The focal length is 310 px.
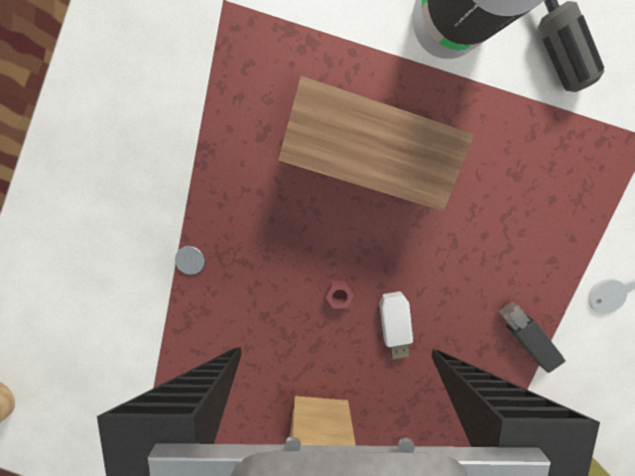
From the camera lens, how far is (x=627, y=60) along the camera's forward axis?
0.186 metres

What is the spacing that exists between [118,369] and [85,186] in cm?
12.9

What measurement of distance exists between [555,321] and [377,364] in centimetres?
13.0

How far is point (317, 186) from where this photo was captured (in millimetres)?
198

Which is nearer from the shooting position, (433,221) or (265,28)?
(265,28)

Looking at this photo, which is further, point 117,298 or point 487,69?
point 117,298

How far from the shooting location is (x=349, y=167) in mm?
157

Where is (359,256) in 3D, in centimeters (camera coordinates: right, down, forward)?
(2.8, 1.2, 20.9)

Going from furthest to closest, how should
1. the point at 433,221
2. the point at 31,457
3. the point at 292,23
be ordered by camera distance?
the point at 31,457 > the point at 433,221 > the point at 292,23

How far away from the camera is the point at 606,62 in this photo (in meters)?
0.186

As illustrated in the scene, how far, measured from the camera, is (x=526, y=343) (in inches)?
8.43

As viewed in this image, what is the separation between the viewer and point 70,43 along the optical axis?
0.175 metres

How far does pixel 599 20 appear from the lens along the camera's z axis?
0.594ft

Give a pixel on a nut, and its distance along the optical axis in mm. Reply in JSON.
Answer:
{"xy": [338, 301], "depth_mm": 211}

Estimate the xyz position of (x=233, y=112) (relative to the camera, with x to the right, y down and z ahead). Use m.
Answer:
(-0.049, -0.074, 0.186)

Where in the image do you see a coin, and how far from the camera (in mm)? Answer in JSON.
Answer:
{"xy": [190, 260], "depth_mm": 204}

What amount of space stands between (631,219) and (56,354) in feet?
1.321

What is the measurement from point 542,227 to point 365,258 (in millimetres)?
118

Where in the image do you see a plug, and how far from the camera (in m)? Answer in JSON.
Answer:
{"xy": [396, 323], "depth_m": 0.210}

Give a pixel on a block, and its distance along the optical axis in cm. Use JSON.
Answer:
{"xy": [321, 421], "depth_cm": 21.3}

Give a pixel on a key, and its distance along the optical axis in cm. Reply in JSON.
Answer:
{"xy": [609, 295], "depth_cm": 21.9}

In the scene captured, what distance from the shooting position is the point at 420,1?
0.165m
